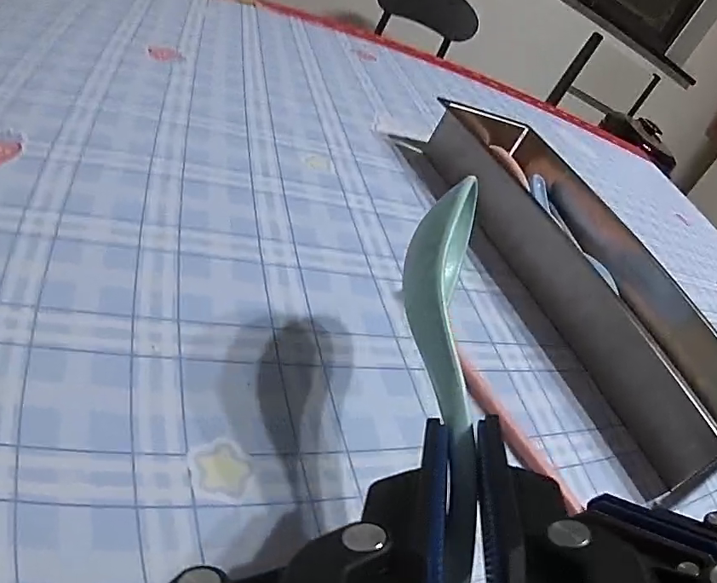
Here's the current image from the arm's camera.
What is the depth separation between the surface at (311, 365) and the surface at (430, 194), the farther of the two? (in cm)

~13.3 centimeters

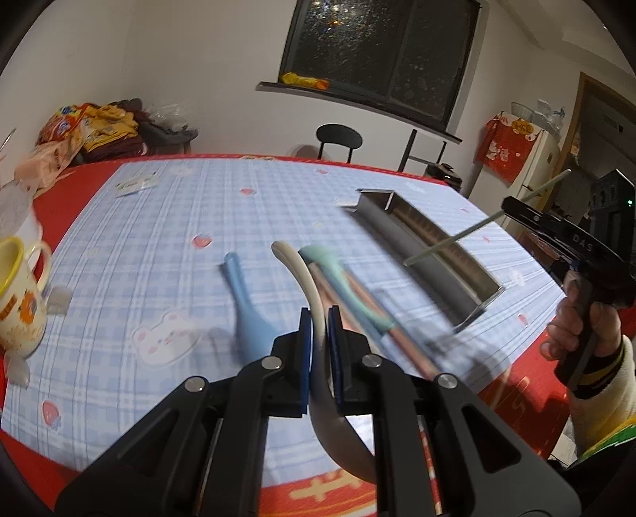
What is the depth separation between the surface at (505, 208) and the surface at (430, 114), the farther of the two? (in cm)

~137.4 centimeters

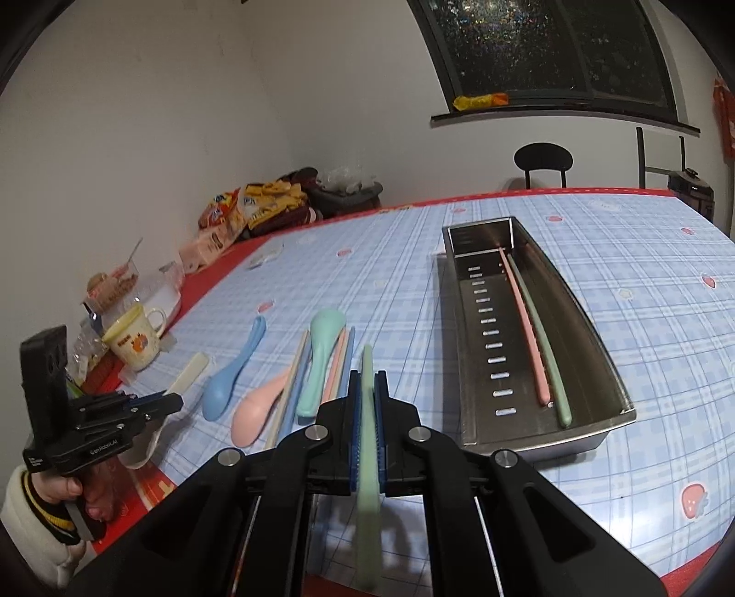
What is the depth separation between the surface at (442, 445) and the surface at (379, 298), the farther of the two? (in cm)

~25.3 centimeters

